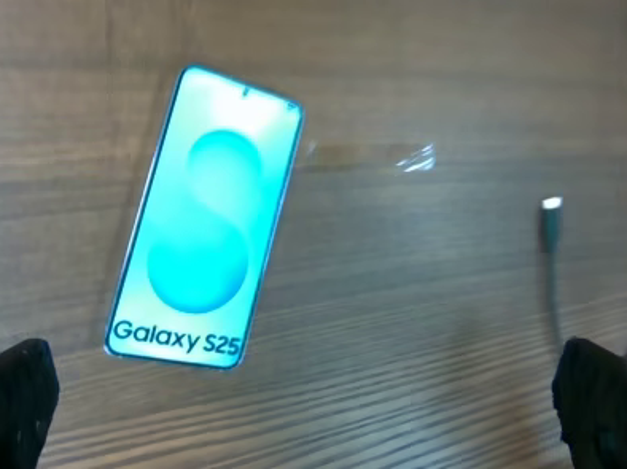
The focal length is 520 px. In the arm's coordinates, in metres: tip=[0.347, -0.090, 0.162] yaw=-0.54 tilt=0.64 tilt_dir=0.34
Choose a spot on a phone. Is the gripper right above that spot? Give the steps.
Phone: pixel (204, 229)
Where the gripper would land: (155, 257)
Gap right in the image ≈ 0.024 m
Gap up in the image ≈ 0.013 m
Image right, in the arm's axes = (cos(yaw), sin(yaw)) = (cos(-0.54), sin(-0.54)) = (0.858, -0.514)
Image up, in the arm's axes = (-sin(yaw), cos(yaw)) = (0.514, 0.858)
Move = gap right × image right + gap up × image up = 0.024 × (0.858, -0.514) + 0.013 × (0.514, 0.858) = (0.027, -0.001) m
Target = tip + move = (0.347, -0.090) + (0.027, -0.001) = (0.374, -0.091) m
Length of the move = √(0.027² + (-0.001)²) = 0.027 m
Lined up (within 0.02 m)? 0.027 ≥ 0.02, so no
